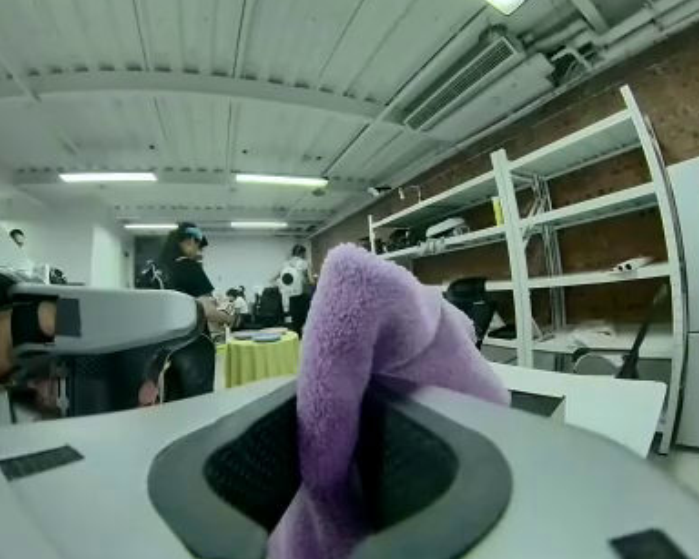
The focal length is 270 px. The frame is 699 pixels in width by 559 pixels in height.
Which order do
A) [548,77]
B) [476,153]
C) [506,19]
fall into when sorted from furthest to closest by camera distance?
[476,153] > [548,77] > [506,19]

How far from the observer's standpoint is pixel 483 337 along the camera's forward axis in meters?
1.87

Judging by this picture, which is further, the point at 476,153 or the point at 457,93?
the point at 476,153

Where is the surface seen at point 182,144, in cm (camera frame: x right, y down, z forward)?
(-205.7, -160.9, 277.7)

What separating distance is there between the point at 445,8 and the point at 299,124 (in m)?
1.91

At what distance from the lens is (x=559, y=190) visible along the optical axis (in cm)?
193.0

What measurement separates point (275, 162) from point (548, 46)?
135.07 inches

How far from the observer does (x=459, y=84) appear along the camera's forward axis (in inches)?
73.08

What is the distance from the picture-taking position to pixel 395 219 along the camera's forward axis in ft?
10.04

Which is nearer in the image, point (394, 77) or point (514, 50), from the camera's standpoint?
point (514, 50)

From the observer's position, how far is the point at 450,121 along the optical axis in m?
2.28

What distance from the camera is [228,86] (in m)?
1.80

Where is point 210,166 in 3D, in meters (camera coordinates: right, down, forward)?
(-2.013, -1.586, 3.450)

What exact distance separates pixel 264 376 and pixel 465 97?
9.314ft

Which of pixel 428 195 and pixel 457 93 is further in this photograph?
pixel 428 195

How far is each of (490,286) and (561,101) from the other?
5.747 feet

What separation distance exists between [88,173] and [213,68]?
2.13m

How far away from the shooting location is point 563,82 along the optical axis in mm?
1579

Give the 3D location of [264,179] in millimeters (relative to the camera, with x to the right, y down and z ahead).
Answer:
(-1081, -1261, 3237)

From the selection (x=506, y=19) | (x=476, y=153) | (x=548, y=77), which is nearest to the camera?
(x=506, y=19)

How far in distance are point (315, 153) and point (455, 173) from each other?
1.86 meters

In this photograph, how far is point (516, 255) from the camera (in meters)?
1.78

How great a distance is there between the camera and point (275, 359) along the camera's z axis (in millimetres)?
2030
